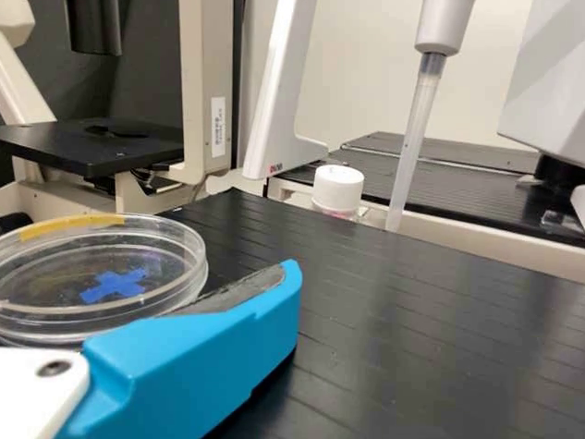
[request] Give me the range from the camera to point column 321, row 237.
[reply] Estimated at 0.284 meters.
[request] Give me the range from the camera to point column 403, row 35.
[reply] Estimated at 1.046 meters.
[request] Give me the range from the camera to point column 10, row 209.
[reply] Estimated at 0.497 meters.
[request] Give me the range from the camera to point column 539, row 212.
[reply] Estimated at 0.383 meters.
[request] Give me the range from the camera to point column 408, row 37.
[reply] Estimated at 1.041 meters.
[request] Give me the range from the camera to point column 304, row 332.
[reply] Estimated at 0.177 meters.
